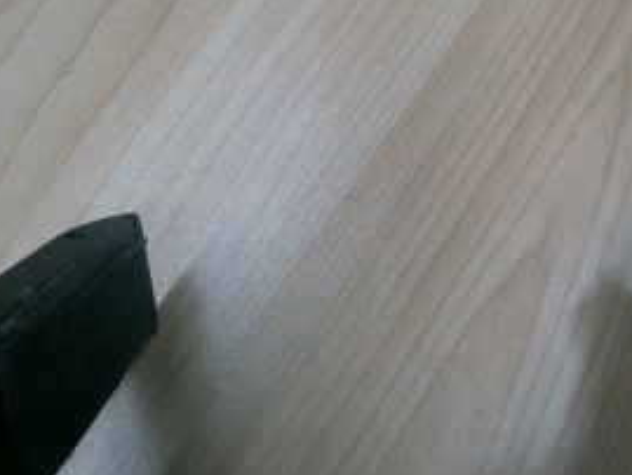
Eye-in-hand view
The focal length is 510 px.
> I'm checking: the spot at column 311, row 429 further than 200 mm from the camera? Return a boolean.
false
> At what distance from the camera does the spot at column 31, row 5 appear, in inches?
5.3 in
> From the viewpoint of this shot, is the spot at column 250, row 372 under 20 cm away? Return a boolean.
true
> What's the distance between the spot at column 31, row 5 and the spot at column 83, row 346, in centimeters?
10.5 cm
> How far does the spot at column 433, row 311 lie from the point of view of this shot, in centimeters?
9.6 cm
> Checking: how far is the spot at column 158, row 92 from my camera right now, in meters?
0.121 m
